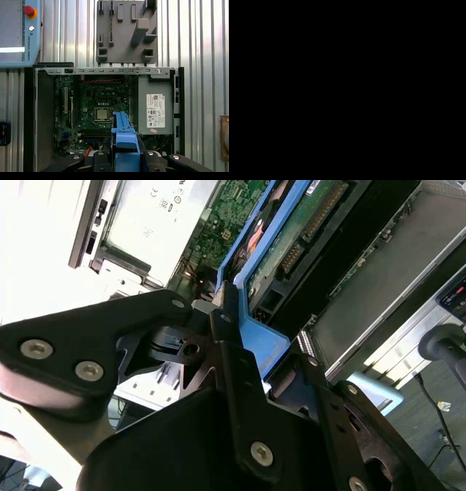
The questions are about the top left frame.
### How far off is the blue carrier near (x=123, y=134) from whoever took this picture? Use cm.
14.0

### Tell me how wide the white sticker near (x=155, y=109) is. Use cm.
4.3

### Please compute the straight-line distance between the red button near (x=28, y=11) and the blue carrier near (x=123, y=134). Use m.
0.486

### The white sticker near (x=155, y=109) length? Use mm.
77

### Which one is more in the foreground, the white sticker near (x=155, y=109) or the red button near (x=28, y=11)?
white sticker

